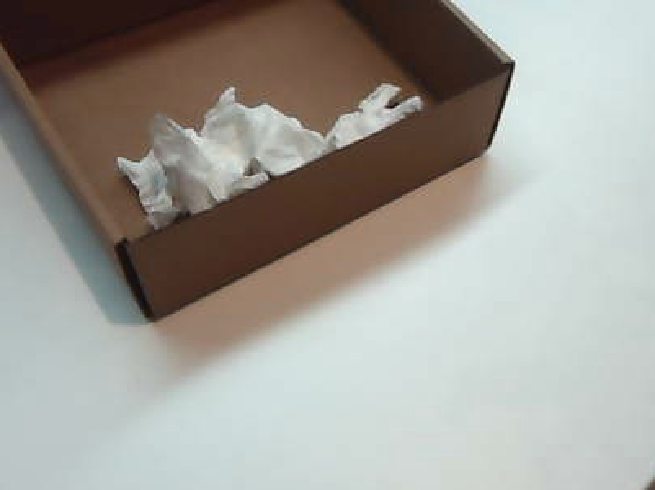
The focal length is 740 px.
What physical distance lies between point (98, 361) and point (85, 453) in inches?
1.61

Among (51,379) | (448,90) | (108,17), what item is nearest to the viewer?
(51,379)

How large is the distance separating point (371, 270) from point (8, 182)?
0.612 ft

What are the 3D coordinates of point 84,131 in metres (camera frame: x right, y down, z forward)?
(-0.127, -0.060, 0.409)

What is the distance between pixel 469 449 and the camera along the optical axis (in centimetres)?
31.4

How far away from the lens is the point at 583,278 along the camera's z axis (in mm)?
363

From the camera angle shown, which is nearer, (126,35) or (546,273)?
(546,273)

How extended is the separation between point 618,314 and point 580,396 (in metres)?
0.050

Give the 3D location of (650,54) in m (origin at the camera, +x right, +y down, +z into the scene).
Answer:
(0.204, -0.120, 0.455)

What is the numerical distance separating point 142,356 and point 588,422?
0.201 metres

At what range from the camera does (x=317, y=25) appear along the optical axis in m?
0.458

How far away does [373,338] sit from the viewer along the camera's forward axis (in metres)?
0.344

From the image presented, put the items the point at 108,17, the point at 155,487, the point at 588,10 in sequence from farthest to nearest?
the point at 588,10
the point at 108,17
the point at 155,487

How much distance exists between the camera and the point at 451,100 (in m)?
0.348

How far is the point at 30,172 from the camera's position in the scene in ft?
1.294

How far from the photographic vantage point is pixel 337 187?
0.348 m

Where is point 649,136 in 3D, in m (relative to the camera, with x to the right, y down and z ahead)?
(0.186, -0.063, 0.417)

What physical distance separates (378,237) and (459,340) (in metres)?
0.069

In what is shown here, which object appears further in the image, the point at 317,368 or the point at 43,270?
the point at 43,270

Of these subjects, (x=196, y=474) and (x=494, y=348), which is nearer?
(x=196, y=474)

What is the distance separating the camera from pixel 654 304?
35.4 centimetres

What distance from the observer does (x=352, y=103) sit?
0.422 metres

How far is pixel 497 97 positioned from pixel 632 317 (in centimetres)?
12.9
